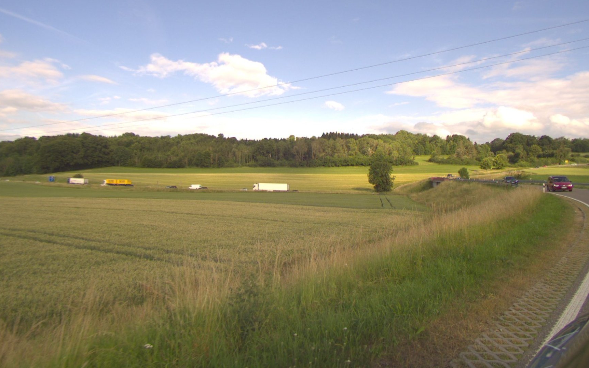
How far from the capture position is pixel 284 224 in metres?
35.8

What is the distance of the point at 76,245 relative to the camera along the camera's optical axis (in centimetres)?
2196

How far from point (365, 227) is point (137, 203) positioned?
45182 mm

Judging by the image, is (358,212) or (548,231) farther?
(358,212)

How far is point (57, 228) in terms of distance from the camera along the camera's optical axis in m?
26.7

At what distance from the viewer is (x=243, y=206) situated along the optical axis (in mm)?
60033

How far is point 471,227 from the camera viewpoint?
9484mm

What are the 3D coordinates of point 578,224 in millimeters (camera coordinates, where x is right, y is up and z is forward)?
(9644, -1327, 11848)

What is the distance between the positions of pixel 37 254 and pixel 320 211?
42.5m

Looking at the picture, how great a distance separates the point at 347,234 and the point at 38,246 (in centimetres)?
2305

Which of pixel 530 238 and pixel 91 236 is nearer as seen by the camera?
pixel 530 238

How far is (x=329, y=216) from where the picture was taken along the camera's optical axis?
47.1 meters

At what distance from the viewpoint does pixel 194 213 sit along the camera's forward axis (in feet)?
142

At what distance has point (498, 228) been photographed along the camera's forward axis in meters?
10.9

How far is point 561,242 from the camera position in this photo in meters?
8.49

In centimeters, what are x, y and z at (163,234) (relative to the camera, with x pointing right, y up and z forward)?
(-1042, -389, 2674)

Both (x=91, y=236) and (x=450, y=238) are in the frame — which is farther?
(x=91, y=236)

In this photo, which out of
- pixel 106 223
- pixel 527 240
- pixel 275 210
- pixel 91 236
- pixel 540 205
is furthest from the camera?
pixel 275 210

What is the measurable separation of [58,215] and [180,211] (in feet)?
47.2

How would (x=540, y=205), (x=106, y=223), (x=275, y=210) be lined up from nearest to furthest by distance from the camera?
(x=540, y=205) → (x=106, y=223) → (x=275, y=210)

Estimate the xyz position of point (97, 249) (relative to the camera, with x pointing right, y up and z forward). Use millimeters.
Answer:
(-12616, -3997, 21372)

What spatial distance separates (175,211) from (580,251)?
4535cm

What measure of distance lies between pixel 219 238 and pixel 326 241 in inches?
325
